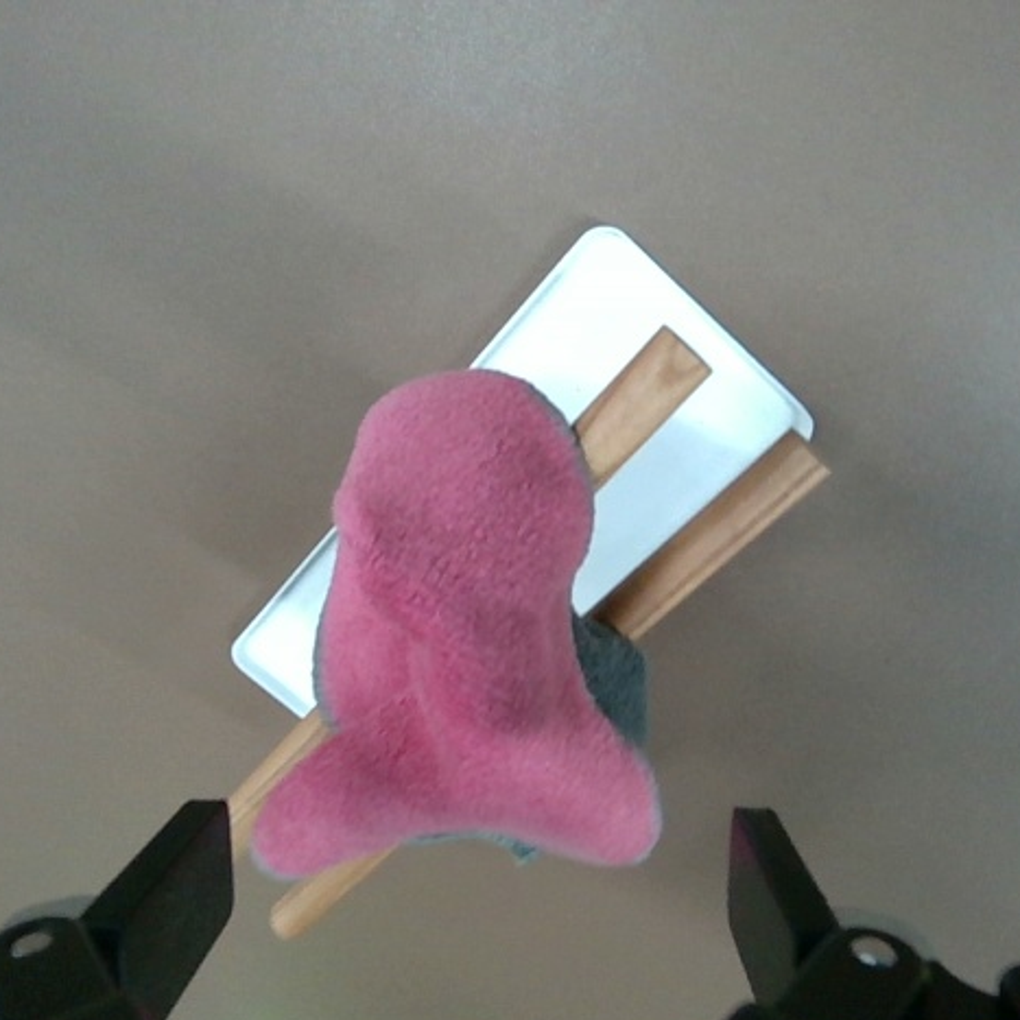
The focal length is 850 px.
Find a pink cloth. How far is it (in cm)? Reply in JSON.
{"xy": [472, 730], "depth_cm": 17.1}
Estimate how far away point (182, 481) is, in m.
0.35
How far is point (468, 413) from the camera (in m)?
0.16
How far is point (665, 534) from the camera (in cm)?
32.1
